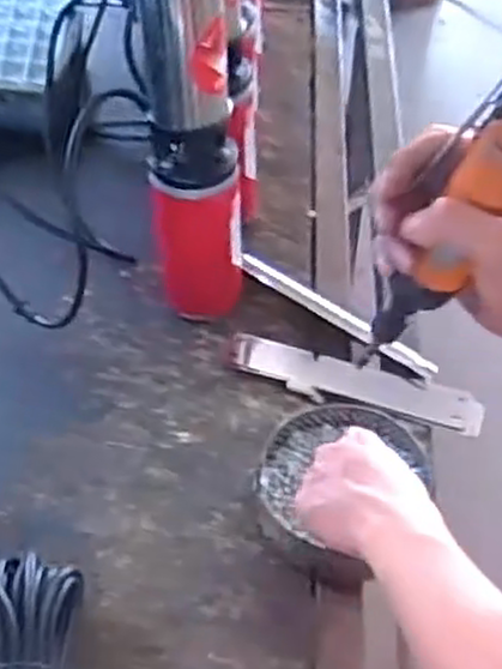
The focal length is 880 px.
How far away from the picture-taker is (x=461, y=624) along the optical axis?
43.7 cm

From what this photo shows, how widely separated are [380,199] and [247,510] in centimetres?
36.1

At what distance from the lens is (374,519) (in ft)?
1.819

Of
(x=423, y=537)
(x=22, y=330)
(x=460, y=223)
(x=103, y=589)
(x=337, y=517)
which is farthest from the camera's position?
(x=22, y=330)

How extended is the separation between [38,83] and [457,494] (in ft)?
2.994

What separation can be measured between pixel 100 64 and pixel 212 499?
661 millimetres

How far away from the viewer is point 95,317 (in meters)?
0.877

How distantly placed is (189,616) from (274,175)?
0.523m

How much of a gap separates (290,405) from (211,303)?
0.125 meters

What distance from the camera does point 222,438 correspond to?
786 mm

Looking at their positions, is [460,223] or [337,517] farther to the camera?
[337,517]

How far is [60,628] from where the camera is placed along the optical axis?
62.5 centimetres

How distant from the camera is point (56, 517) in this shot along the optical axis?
727 millimetres

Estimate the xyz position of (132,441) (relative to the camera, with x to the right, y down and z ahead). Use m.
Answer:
(-0.105, 0.096, 0.777)

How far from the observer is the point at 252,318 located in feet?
2.871

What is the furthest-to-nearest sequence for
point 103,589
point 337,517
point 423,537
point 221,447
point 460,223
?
point 221,447 → point 103,589 → point 337,517 → point 423,537 → point 460,223

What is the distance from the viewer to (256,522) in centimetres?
71.9

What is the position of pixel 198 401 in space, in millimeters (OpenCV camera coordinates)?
(-48, 62, 810)

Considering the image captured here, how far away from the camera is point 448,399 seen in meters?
0.796

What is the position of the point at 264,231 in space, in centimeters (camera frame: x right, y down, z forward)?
(1.5, -11.0, 95.9)

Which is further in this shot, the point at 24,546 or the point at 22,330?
the point at 22,330

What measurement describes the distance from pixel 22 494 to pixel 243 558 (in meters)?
0.198
